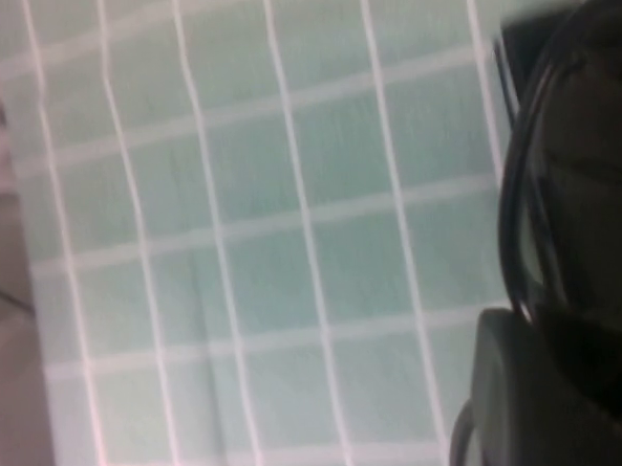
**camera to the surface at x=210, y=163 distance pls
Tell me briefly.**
The surface at x=210, y=163 has a depth from the camera of 283 millimeters.

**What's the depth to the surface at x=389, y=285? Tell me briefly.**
Seen from the camera, the surface at x=389, y=285 lies at a depth of 258 millimeters.

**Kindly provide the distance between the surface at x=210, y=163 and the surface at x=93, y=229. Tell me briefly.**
The distance separating the surface at x=210, y=163 and the surface at x=93, y=229 is roughly 67 millimeters.

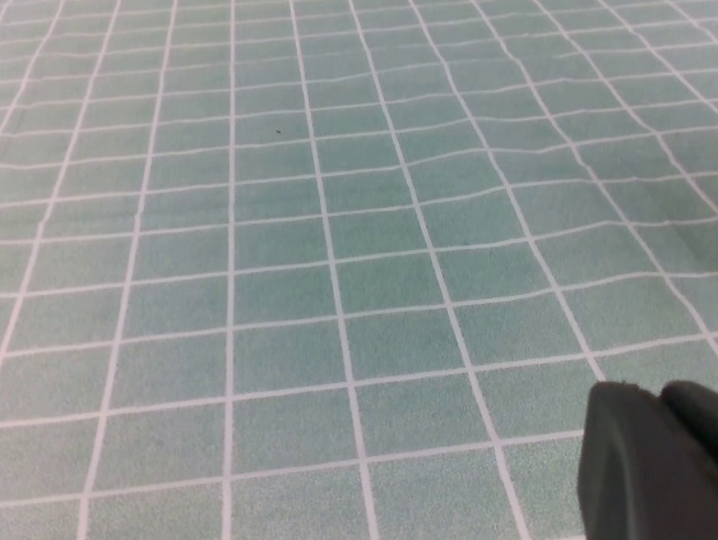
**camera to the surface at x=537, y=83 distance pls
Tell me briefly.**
The surface at x=537, y=83 has a depth from the camera of 502 millimeters.

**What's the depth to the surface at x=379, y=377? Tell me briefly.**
Seen from the camera, the surface at x=379, y=377 lies at a depth of 306 millimeters.

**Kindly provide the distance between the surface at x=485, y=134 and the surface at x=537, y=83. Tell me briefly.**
The distance separating the surface at x=485, y=134 and the surface at x=537, y=83 is roughly 75 millimeters.

